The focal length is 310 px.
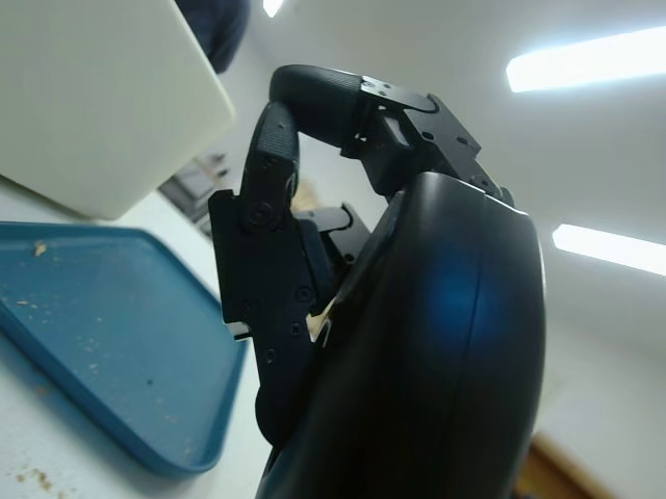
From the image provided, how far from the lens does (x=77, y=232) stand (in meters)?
0.233

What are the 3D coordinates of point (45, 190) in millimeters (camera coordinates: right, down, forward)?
(-204, -40, 226)

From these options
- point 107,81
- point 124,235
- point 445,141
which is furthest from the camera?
point 124,235

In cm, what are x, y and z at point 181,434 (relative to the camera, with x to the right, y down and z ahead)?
(-8.3, 10.9, 18.1)

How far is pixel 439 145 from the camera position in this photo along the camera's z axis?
9.4 cm

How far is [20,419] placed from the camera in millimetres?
115

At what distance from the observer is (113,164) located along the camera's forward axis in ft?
0.820

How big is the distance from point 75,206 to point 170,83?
12.7 centimetres

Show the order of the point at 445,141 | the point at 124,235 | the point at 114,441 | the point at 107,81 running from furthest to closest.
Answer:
the point at 124,235, the point at 107,81, the point at 114,441, the point at 445,141

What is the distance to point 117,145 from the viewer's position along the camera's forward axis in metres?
0.239

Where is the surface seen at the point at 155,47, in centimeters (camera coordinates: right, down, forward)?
(-11.1, -13.1, 20.5)

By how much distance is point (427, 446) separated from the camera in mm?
50

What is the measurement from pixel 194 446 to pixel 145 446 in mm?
48

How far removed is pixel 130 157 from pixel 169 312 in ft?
0.433

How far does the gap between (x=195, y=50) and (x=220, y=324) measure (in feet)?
0.835

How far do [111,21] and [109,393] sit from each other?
208 millimetres

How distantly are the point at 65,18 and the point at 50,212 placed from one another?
0.137 meters

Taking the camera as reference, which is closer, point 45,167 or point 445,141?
point 445,141

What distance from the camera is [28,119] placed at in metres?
0.187

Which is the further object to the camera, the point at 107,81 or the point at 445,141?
the point at 107,81

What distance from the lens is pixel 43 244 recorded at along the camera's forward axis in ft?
0.639

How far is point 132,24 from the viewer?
187mm

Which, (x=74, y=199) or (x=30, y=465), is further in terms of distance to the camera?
(x=74, y=199)
